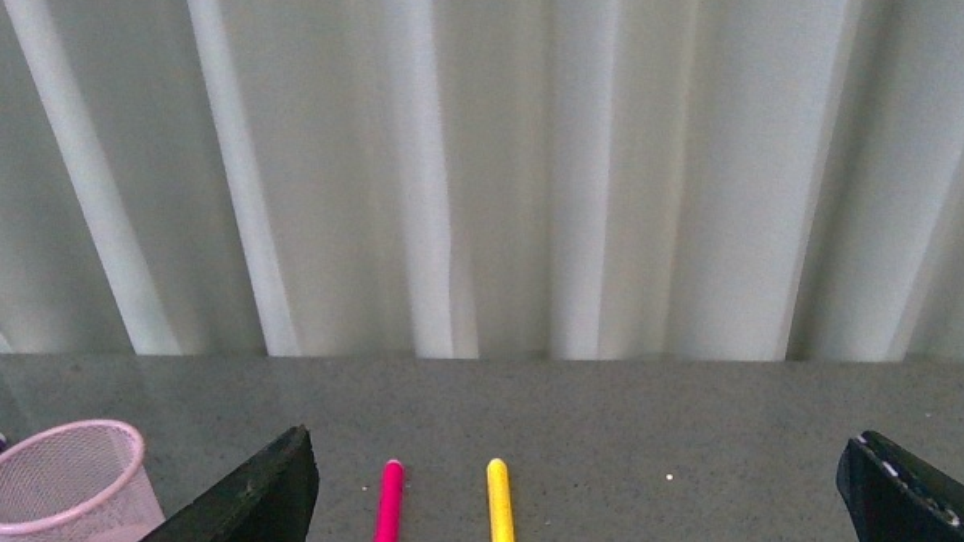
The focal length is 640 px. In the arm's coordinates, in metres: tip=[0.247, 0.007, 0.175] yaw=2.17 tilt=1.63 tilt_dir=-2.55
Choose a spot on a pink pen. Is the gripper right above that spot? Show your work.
Pink pen: at (385, 537)
Going straight down, the gripper lands: below the image
Error right in the image ≈ -0.104 m
Error up in the image ≈ 0.236 m
Image right, in the arm's axes = (cos(yaw), sin(yaw)) = (cos(2.17), sin(2.17)) = (-0.564, 0.826)
Image up, in the arm's axes = (-sin(yaw), cos(yaw)) = (-0.826, -0.564)
Move = error right × image right + error up × image up = -0.104 × (-0.564, 0.826) + 0.236 × (-0.826, -0.564) = (-0.136, -0.219) m
New position = tip + move = (0.247, 0.007) + (-0.136, -0.219) = (0.111, -0.212) m
Distance to move = √((-0.136)² + (-0.219)²) = 0.258 m
Lined up (within 0.02 m)? 0.258 ≥ 0.02, so no
